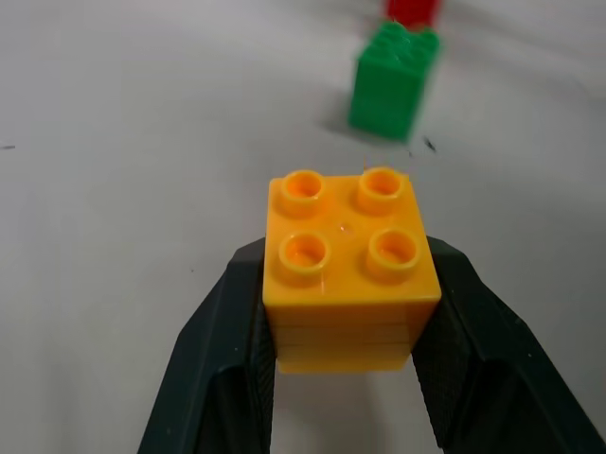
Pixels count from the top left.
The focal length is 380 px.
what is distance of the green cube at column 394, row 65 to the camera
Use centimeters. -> 14.9cm
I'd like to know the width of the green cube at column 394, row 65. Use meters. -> 0.028m
